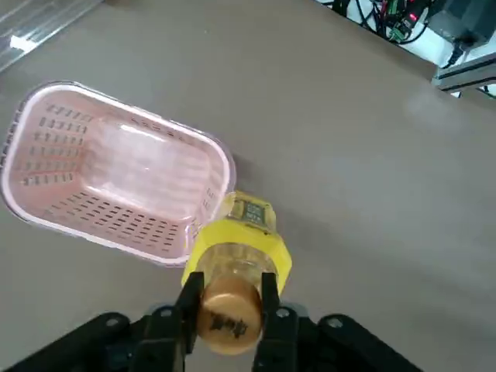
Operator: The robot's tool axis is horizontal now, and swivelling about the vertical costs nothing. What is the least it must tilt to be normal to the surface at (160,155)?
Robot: 89°.
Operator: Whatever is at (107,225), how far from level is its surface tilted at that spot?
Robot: 87°.
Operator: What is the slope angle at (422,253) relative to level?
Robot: 0°.
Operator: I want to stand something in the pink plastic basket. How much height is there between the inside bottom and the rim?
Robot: 16.9 cm.
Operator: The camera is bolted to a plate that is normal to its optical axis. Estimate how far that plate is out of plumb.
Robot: 80°.
